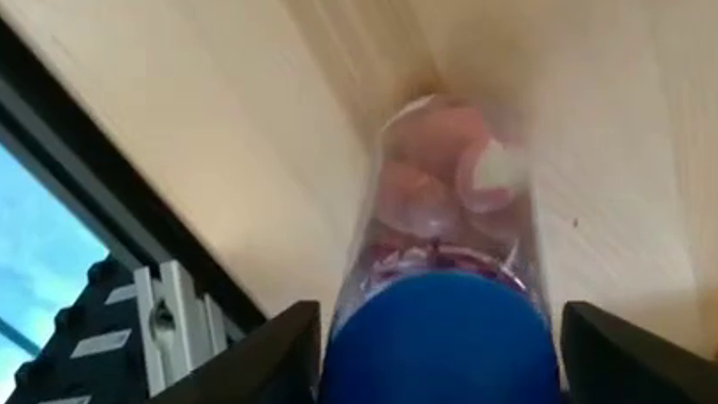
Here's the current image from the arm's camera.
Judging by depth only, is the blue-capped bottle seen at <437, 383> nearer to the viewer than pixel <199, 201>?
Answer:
yes
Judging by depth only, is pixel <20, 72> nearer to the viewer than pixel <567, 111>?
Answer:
no
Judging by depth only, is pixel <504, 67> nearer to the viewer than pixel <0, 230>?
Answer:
yes
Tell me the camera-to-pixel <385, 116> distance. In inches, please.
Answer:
5.4 in
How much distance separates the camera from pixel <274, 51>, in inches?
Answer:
5.3 in
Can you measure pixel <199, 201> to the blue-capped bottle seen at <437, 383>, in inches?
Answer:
4.4 in
